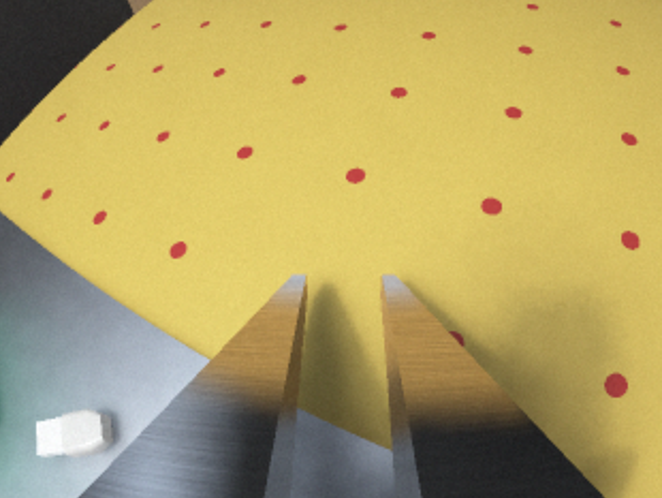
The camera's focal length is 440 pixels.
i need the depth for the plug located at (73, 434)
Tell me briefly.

The depth at the plug located at (73, 434) is 13.1 centimetres.

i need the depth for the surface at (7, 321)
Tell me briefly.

The depth at the surface at (7, 321) is 17.6 centimetres.

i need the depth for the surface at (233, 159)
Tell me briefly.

The depth at the surface at (233, 159) is 20.7 centimetres.

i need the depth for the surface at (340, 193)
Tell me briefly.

The depth at the surface at (340, 193) is 18.3 centimetres.

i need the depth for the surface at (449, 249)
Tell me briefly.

The depth at the surface at (449, 249) is 15.9 centimetres.

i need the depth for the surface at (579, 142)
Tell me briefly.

The depth at the surface at (579, 142) is 17.4 centimetres.

